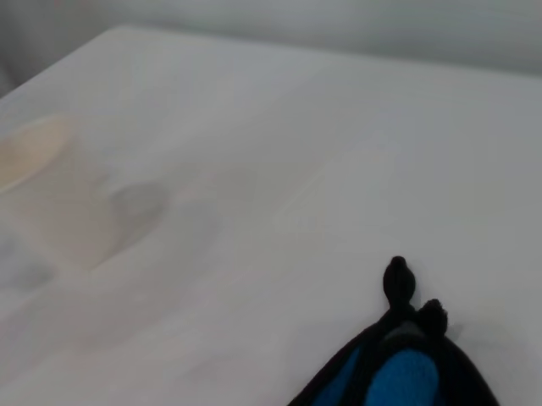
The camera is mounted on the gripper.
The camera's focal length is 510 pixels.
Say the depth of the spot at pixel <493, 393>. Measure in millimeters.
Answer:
224 millimeters
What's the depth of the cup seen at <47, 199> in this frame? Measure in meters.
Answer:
0.296 meters
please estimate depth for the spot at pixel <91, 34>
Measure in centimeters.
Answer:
77.7 centimeters
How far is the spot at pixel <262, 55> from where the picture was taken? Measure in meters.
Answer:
0.520 meters
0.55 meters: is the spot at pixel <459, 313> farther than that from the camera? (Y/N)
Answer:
N
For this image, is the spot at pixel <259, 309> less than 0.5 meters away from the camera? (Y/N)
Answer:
Y
